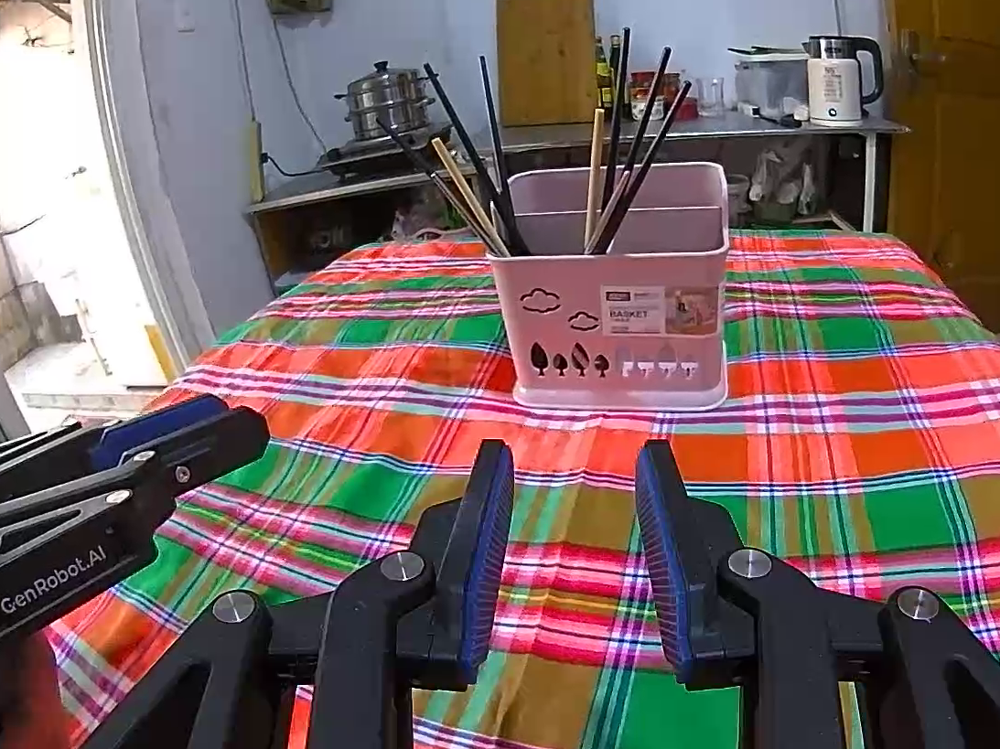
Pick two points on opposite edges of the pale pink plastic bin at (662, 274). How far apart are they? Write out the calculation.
True span ≈ 13.9 cm
Edges: (497, 286), (723, 286)
Apparent span = 723 − 497 = 226 px
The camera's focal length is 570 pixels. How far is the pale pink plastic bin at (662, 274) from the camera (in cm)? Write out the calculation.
Depth = focal length × true span ÷ apparent span = 570 × 13.9 ÷ 226 = 35.1 cm
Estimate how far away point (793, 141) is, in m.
1.535
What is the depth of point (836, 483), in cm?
27.5
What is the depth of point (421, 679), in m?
0.063
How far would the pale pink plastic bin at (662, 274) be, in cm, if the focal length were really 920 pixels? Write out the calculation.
Depth = focal length × true span ÷ apparent span = 920 × 13.9 ÷ 226 = 56.6 cm
